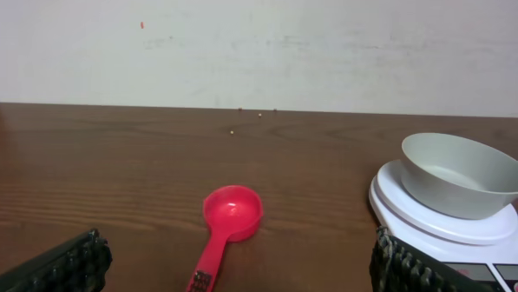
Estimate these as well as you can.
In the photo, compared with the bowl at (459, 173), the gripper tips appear lower.
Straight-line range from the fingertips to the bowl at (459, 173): 374 mm.
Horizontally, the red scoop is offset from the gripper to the left.
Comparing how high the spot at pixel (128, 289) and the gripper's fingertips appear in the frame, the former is lower.
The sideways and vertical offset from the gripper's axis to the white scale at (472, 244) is 231 mm right and 136 mm down.
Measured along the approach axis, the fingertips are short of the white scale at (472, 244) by 140 mm.
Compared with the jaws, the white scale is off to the right.
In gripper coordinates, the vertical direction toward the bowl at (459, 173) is down.
